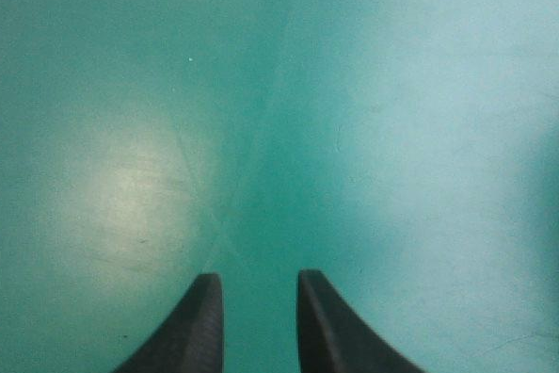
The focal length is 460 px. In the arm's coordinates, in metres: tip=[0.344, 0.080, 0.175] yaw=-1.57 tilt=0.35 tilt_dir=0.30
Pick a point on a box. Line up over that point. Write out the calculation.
Box: at (258, 279)
Where the gripper would land: (280, 244)
Gap right in the picture ≈ -0.011 m
Gap up in the picture ≈ -0.016 m
Picture right, in the arm's axes = (cos(yaw), sin(yaw)) = (cos(-1.57), sin(-1.57)) = (0.001, -1.000)
Picture up, in the arm's axes = (-sin(yaw), cos(yaw)) = (1.000, 0.001)
Move = gap right × picture right + gap up × picture up = -0.011 × (0.001, -1.000) + (-0.016) × (1.000, 0.001) = (-0.016, 0.011) m
Goal = tip + move = (0.344, 0.080) + (-0.016, 0.011) = (0.328, 0.091) m
Length of the move = √((-0.016)² + 0.011²) = 0.019 m
Lined up already (within 0.02 m)? 0.019 < 0.02, so yes
